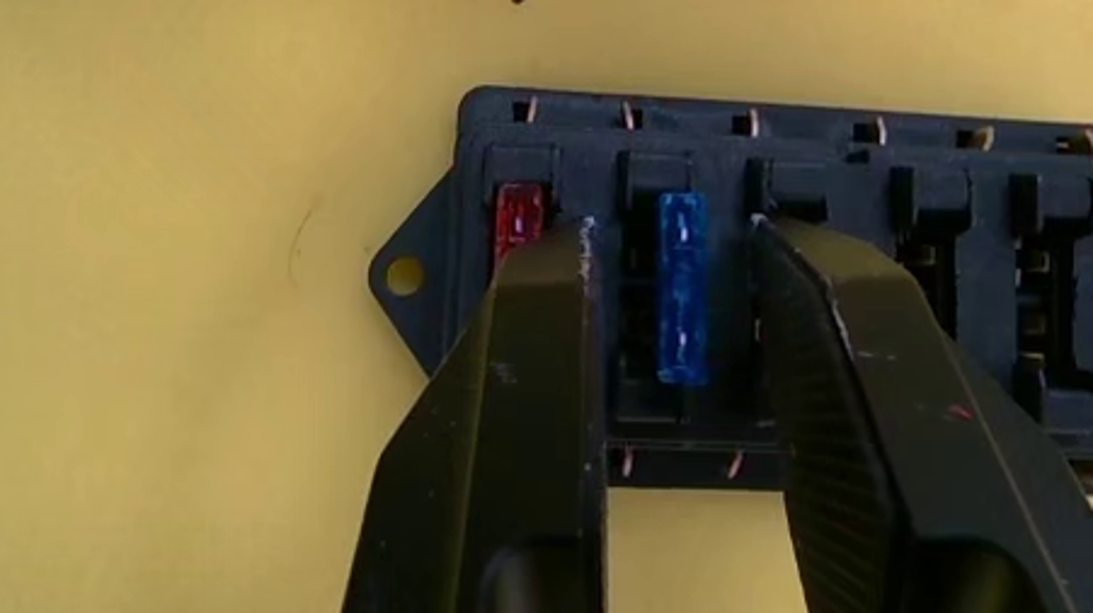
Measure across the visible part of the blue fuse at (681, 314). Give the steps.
Real size: about 2.1 cm
Opposite edges: (680, 383), (683, 192)
Apparent size = sqrt((683 - 680)^2 + (383 - 192)^2) = 191 px
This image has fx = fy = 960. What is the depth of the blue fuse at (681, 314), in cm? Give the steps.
Distance = focal length * real size / apparent size = 960 * 2.1 / 191 = 10.6 cm
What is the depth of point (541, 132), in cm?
11.0
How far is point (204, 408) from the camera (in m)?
0.122
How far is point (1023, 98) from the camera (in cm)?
14.2
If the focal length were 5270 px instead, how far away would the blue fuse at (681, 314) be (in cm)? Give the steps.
Distance = focal length * real size / apparent size = 5270 * 2.1 / 191 = 57.9 cm
